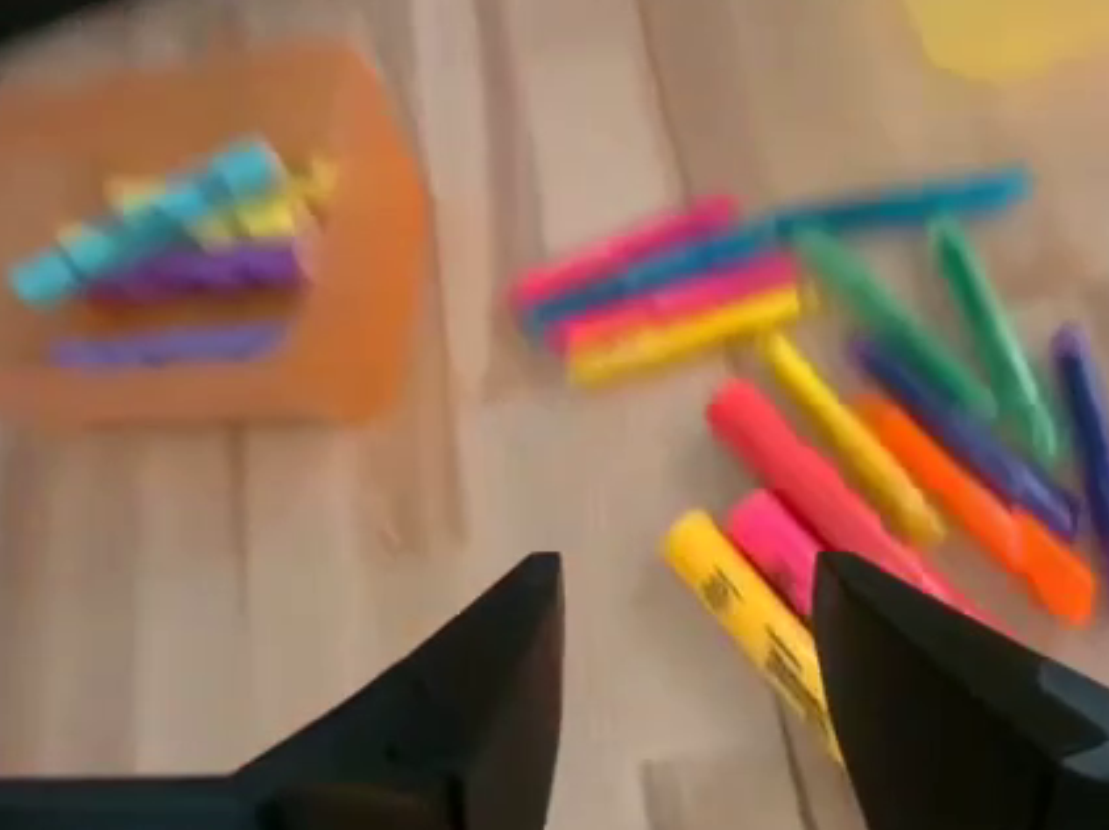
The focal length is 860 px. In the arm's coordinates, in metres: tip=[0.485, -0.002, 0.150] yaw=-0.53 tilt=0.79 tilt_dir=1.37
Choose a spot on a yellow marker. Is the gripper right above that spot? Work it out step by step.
Yellow marker: pixel (747, 615)
Where the gripper would land: (823, 702)
Error right in the image ≈ -0.017 m
Error up in the image ≈ 0.023 m
Image right, in the arm's axes = (cos(yaw), sin(yaw)) = (cos(-0.53), sin(-0.53)) = (0.863, -0.506)
Image up, in the arm's axes = (-sin(yaw), cos(yaw)) = (0.506, 0.863)
Move = error right * image right + error up * image up = -0.017 * (0.863, -0.506) + 0.023 * (0.506, 0.863) = (-0.003, 0.028) m
Goal = tip + move = (0.485, -0.002) + (-0.003, 0.028) = (0.482, 0.026) m
Distance to move = sqrt((-0.003)^2 + 0.028^2) = 0.028 m
Lined up (within 0.02 m)? 0.028 >= 0.02, so no
